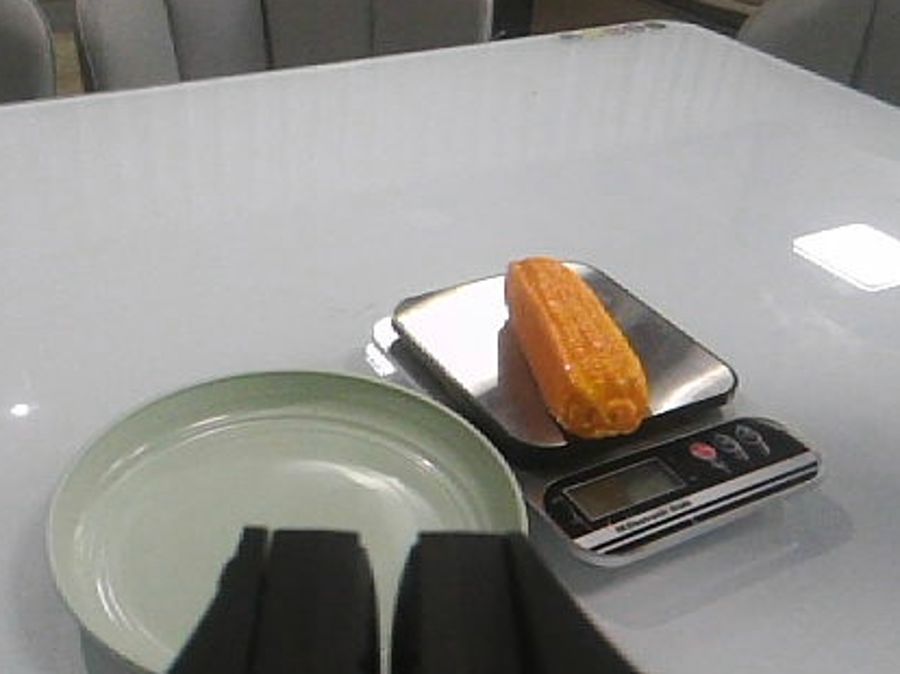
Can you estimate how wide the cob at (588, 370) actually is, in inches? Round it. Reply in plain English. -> In reality, the cob at (588, 370) is 2in wide.
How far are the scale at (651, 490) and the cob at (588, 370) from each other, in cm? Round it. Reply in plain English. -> The actual distance between the scale at (651, 490) and the cob at (588, 370) is close to 6cm.
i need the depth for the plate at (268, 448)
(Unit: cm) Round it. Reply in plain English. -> In camera coordinates, the plate at (268, 448) has a depth of 51cm.
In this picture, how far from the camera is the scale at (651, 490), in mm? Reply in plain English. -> From the viewpoint of this photo, the scale at (651, 490) is 477mm away.
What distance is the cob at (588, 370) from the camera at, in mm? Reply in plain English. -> Along the camera's viewing axis, the cob at (588, 370) is 465mm out.
